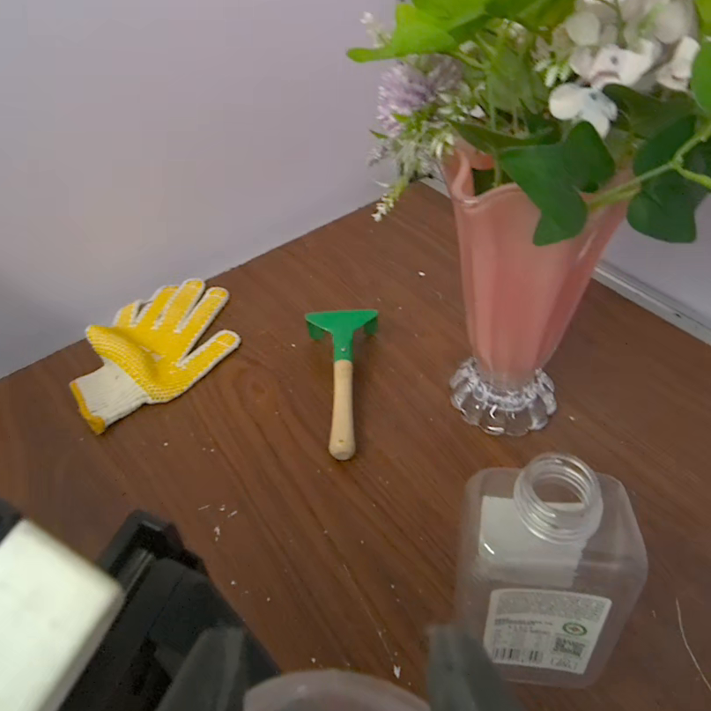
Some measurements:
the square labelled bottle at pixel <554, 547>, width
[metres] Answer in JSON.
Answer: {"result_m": 0.096}
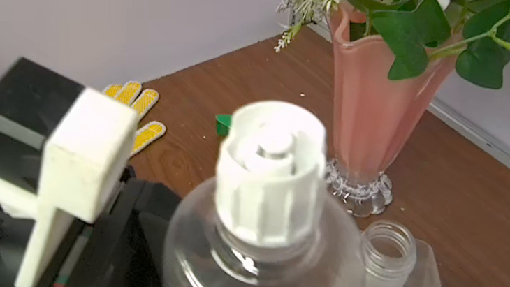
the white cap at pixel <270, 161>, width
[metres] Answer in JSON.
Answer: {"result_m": 0.029}
